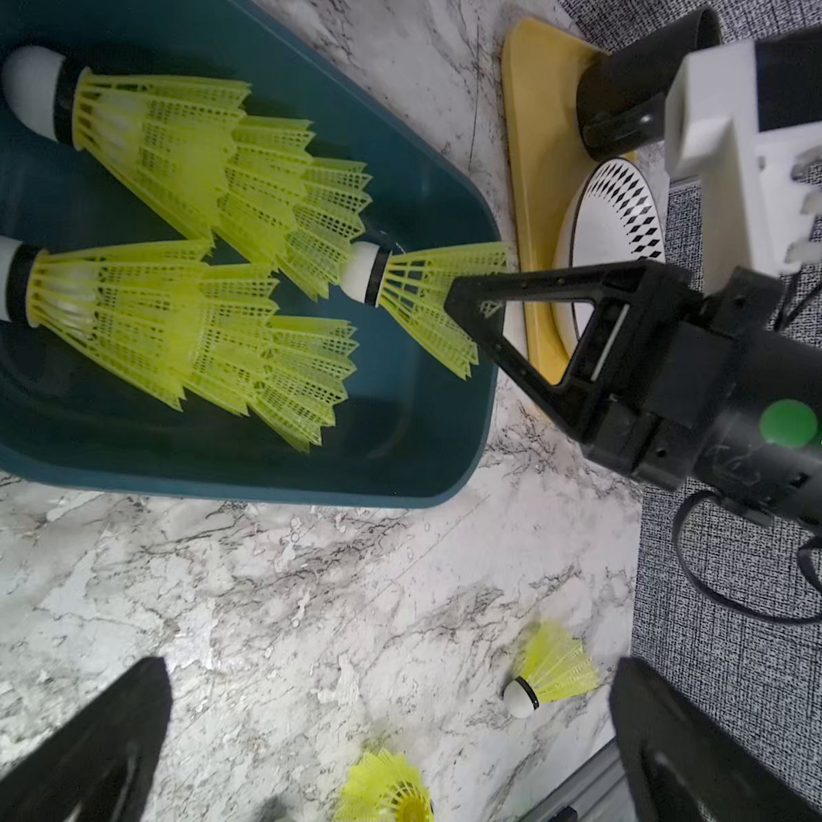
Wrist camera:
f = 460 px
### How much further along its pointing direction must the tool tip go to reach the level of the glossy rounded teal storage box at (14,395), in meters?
Estimated 0.095 meters.

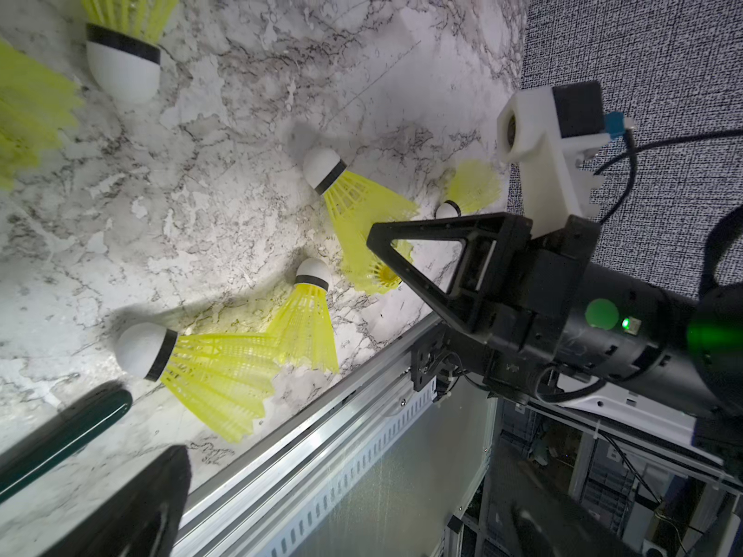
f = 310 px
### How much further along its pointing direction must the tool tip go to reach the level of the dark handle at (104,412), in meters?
Estimated 0.051 meters.

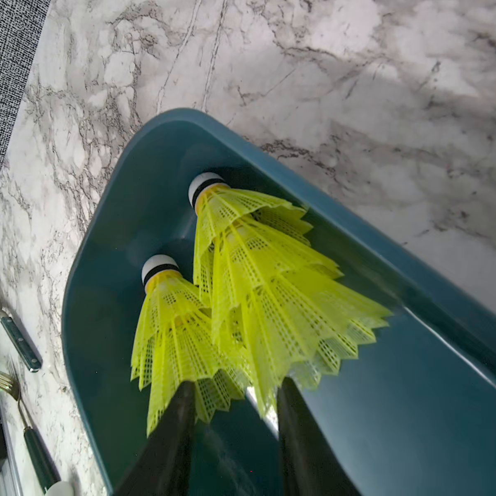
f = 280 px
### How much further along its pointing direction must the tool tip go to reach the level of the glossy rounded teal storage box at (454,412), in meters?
Estimated 0.009 meters.

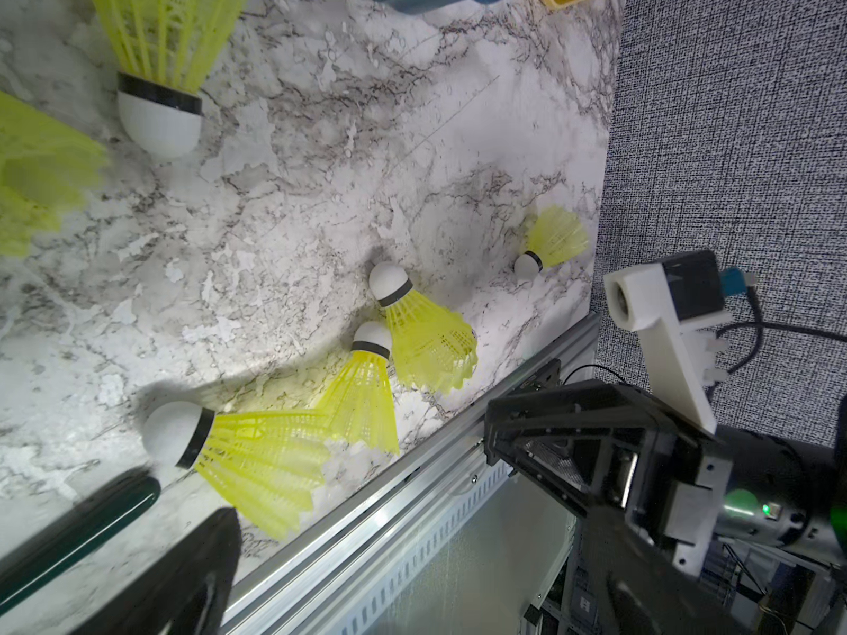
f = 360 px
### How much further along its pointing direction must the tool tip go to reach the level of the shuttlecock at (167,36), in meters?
Estimated 0.084 meters.

